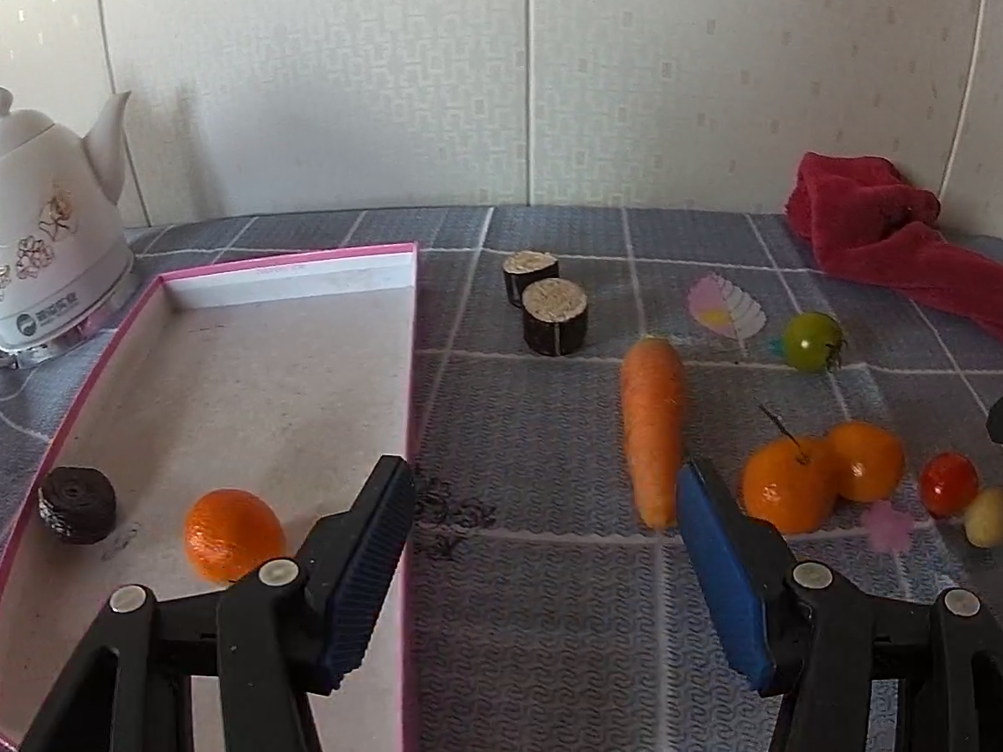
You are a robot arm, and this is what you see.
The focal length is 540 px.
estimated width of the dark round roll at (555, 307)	3 cm
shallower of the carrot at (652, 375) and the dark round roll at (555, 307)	The carrot
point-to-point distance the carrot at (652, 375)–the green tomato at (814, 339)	9 cm
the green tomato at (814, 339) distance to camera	25 cm
